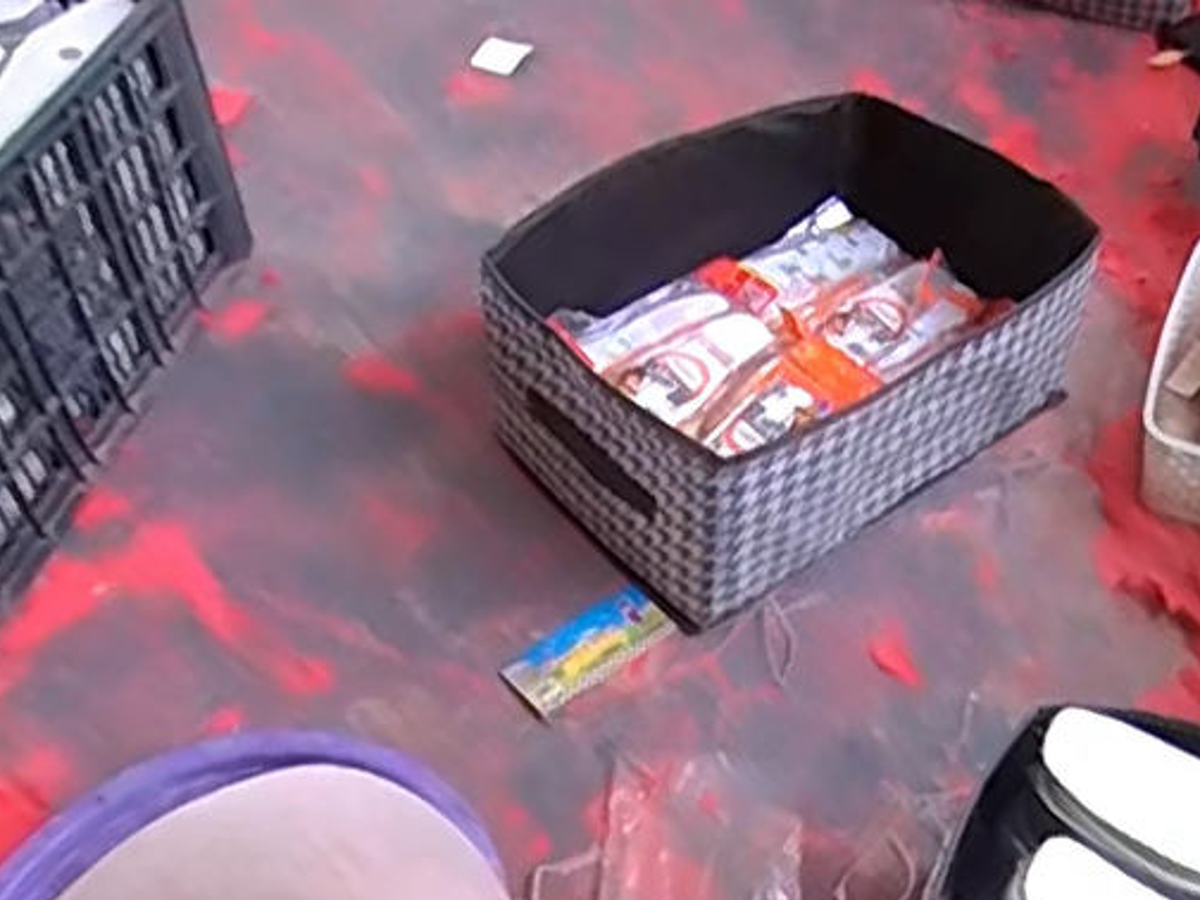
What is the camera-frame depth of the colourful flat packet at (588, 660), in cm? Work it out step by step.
Opposite edges: (518, 696), (654, 603)
Real span across the line of sight ≈ 12.2 cm
Span in pixels = √((654 − 518)² + (696 − 603)²) = 165 px
Focal length ≈ 1330 px
Distance = focal length × real span / span in pixels = 1330 × 12.2 / 165 = 98.3 cm
